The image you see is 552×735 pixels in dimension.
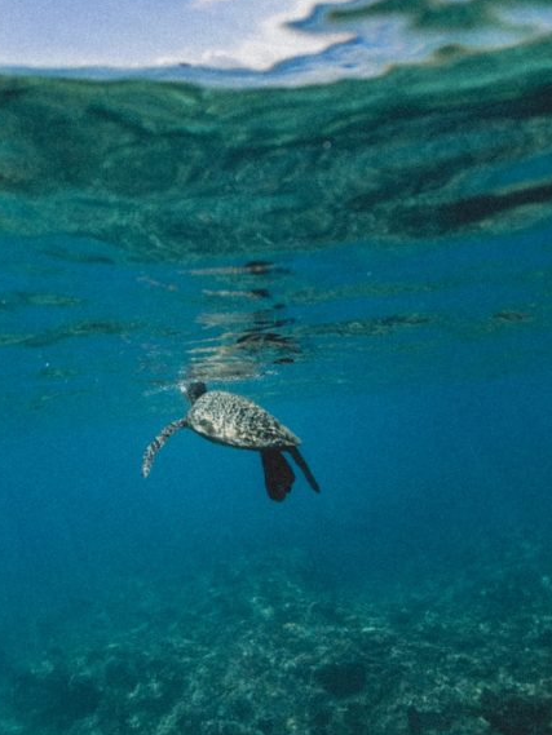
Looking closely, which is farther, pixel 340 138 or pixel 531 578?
pixel 531 578

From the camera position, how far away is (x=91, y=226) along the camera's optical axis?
488 inches

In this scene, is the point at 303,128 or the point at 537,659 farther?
the point at 537,659

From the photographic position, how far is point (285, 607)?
23245 millimetres

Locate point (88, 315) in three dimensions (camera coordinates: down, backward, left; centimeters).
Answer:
(-182, -1898, 649)

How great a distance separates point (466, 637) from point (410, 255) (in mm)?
11754

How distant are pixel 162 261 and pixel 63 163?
487 centimetres

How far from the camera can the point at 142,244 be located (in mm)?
13501

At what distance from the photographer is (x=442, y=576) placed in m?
27.6

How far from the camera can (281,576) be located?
28.4 meters

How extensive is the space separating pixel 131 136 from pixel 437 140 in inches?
226

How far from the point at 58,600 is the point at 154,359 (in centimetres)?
1760

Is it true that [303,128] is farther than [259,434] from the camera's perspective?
Yes

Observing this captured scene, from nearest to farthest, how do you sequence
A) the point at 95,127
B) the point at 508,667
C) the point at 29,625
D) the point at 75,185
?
the point at 95,127, the point at 75,185, the point at 508,667, the point at 29,625

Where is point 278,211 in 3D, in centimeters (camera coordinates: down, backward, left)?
(-358, -1254, -4)

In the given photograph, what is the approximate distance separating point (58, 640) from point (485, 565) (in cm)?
1958

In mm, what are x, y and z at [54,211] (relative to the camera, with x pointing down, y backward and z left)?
(-3381, -11551, 4769)

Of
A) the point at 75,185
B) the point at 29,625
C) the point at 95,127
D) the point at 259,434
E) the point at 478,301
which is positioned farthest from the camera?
the point at 29,625

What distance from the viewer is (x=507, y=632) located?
18.7m

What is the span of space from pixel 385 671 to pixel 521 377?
50.1 metres

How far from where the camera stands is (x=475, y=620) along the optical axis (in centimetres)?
2035

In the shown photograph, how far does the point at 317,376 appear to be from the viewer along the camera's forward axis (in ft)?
128

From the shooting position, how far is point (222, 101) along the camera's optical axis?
8.57m
